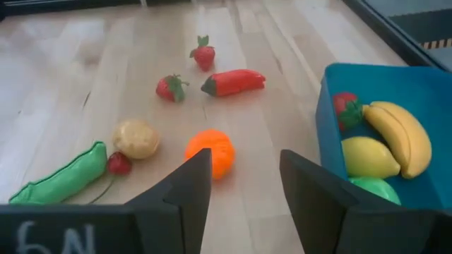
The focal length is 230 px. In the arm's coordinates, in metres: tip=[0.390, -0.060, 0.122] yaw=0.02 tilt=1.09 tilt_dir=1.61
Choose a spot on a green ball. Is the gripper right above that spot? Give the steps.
Green ball: pixel (374, 184)
Spot straight below the gripper: (242, 240)
Gap right in the image ≈ 0.112 m
Gap up in the image ≈ 0.030 m
Image right, in the arm's axes = (cos(yaw), sin(yaw)) = (cos(0.02), sin(0.02)) = (1.000, 0.020)
Image up, in the arm's axes = (-sin(yaw), cos(yaw)) = (-0.020, 1.000)
Move = gap right × image right + gap up × image up = 0.112 × (1.000, 0.020) + 0.030 × (-0.020, 1.000) = (0.111, 0.032) m
New position = tip + move = (0.390, -0.060) + (0.111, 0.032) = (0.501, -0.028) m
Length of the move = √(0.111² + 0.032²) = 0.116 m
Lined up (within 0.02 m)? 0.116 ≥ 0.02, so no
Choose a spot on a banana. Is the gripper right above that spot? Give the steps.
Banana: pixel (410, 145)
Spot straight below the gripper: (242, 240)
Gap right in the image ≈ 0.172 m
Gap up in the image ≈ 0.076 m
Image right, in the arm's axes = (cos(yaw), sin(yaw)) = (cos(0.02), sin(0.02)) = (1.000, 0.020)
Image up, in the arm's axes = (-sin(yaw), cos(yaw)) = (-0.020, 1.000)
Move = gap right × image right + gap up × image up = 0.172 × (1.000, 0.020) + 0.076 × (-0.020, 1.000) = (0.170, 0.079) m
New position = tip + move = (0.390, -0.060) + (0.170, 0.079) = (0.560, 0.019) m
Length of the move = √(0.170² + 0.079²) = 0.187 m
Lined up (within 0.02 m)? 0.187 ≥ 0.02, so no
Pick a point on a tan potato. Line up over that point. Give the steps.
Tan potato: pixel (135, 137)
Spot straight below the gripper: (242, 240)
Gap right in the image ≈ -0.108 m
Gap up in the image ≈ 0.091 m
Image right, in the arm's axes = (cos(yaw), sin(yaw)) = (cos(0.02), sin(0.02)) = (1.000, 0.020)
Image up, in the arm's axes = (-sin(yaw), cos(yaw)) = (-0.020, 1.000)
Move = gap right × image right + gap up × image up = -0.108 × (1.000, 0.020) + 0.091 × (-0.020, 1.000) = (-0.110, 0.089) m
New position = tip + move = (0.390, -0.060) + (-0.110, 0.089) = (0.280, 0.029) m
Length of the move = √((-0.110)² + 0.089²) = 0.141 m
Lined up already (within 0.02 m)? 0.141 ≥ 0.02, so no
